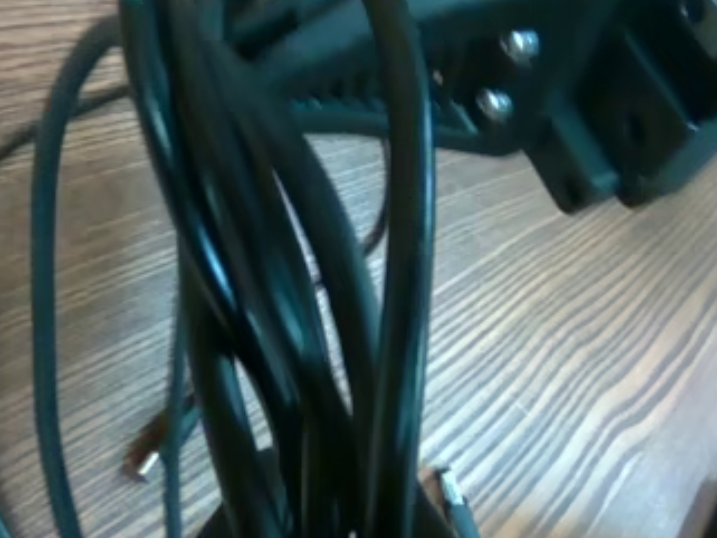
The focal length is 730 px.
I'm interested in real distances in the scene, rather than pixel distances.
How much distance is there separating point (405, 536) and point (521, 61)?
0.109 metres

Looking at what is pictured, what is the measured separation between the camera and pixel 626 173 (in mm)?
163

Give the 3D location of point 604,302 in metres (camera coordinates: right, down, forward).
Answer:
(0.142, 0.019, 0.424)

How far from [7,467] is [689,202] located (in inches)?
20.30

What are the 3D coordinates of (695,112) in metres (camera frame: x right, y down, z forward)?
(0.068, -0.032, 0.147)

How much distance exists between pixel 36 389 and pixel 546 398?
0.249 m

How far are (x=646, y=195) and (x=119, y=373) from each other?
14.7 cm

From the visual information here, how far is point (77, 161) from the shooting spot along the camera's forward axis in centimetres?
20.6

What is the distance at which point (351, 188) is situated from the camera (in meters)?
0.287

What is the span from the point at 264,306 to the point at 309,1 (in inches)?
3.28

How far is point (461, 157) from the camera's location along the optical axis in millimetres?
347

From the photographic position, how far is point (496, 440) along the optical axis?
32.7 centimetres

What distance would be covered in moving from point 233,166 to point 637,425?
15.93 inches

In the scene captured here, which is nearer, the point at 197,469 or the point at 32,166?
the point at 32,166

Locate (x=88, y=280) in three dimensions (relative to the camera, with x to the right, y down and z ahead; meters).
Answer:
(-0.076, 0.003, 0.202)

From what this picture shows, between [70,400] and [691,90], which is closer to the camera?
[691,90]

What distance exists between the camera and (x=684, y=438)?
18.44 inches

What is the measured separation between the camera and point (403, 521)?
0.069 m

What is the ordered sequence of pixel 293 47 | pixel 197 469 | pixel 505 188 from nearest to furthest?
pixel 293 47
pixel 197 469
pixel 505 188

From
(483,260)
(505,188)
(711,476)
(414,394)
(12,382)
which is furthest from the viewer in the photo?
(711,476)

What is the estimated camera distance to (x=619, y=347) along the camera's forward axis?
42.7 centimetres

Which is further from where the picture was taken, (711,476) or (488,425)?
(711,476)

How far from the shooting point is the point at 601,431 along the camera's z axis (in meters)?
0.395
